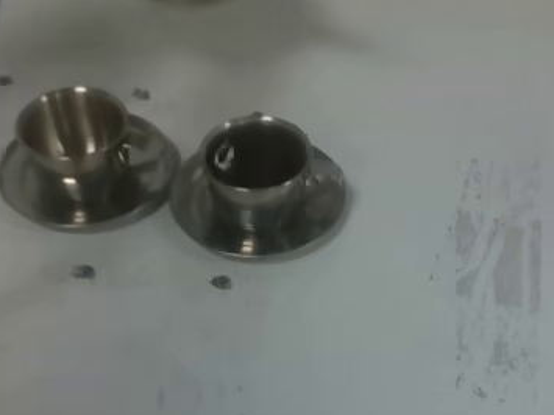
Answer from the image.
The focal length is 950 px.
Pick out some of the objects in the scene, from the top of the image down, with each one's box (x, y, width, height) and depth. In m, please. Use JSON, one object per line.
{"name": "metal cup", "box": [16, 86, 114, 117], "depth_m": 0.505}
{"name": "metal cup", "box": [201, 114, 111, 118], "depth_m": 0.485}
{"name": "metal saucer", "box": [170, 147, 176, 114], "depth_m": 0.491}

